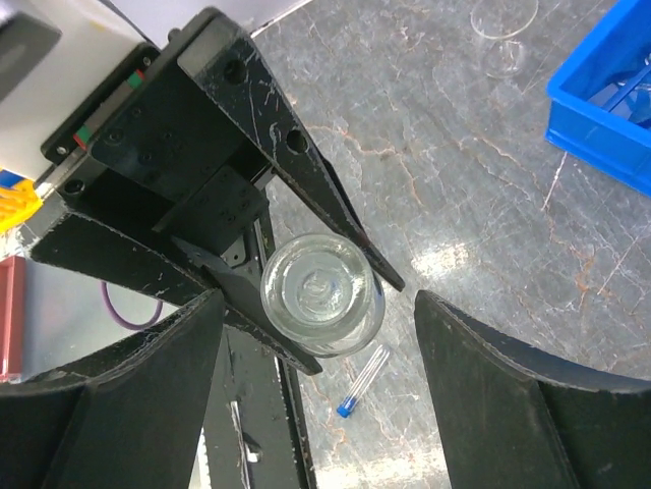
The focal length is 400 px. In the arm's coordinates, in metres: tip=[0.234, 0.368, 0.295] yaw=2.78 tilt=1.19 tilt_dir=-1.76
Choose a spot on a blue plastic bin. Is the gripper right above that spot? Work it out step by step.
Blue plastic bin: at (602, 138)
Where the gripper would land: (318, 300)
Error right in the image ≈ 0.164 m
Error up in the image ≈ 0.155 m
Image right, in the arm's axes = (cos(yaw), sin(yaw)) = (cos(2.78), sin(2.78)) = (-0.935, 0.354)
Image up, in the arm's axes = (-sin(yaw), cos(yaw)) = (-0.354, -0.935)
Move = error right * image right + error up * image up = 0.164 * (-0.935, 0.354) + 0.155 * (-0.354, -0.935) = (-0.208, -0.087) m
Target = tip + move = (0.234, 0.368) + (-0.208, -0.087) = (0.026, 0.281) m
Distance to move = sqrt((-0.208)^2 + (-0.087)^2) = 0.225 m
Lined up (within 0.02 m)? 0.225 >= 0.02, so no
